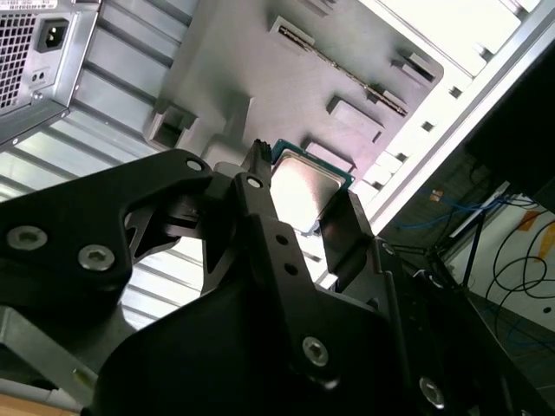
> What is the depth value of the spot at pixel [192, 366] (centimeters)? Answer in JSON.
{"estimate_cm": 5.9}
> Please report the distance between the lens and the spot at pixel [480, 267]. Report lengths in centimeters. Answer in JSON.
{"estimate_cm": 140.9}
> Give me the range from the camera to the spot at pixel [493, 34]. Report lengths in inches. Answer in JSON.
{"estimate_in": 12.1}
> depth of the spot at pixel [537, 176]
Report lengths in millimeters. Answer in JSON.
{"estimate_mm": 960}
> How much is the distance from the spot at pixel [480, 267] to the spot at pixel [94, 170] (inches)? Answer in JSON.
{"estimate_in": 59.2}
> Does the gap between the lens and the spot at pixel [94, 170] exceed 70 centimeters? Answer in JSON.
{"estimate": false}
